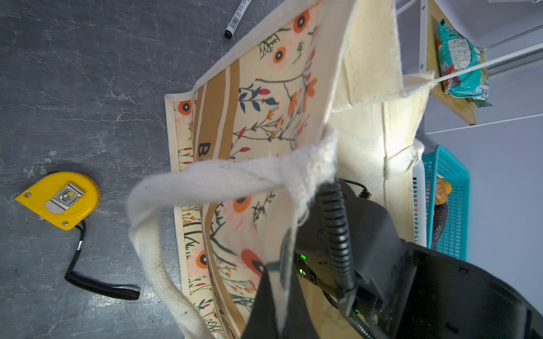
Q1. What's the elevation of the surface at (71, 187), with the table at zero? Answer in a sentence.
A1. The surface at (71, 187) is 23 mm above the table.

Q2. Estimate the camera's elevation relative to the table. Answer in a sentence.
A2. The lens's height over the table is 337 mm.

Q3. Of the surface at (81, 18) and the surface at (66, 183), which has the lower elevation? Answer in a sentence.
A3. Of the surface at (81, 18) and the surface at (66, 183), the surface at (81, 18) is lower.

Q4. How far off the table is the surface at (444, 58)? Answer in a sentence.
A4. The surface at (444, 58) is 177 mm above the table.

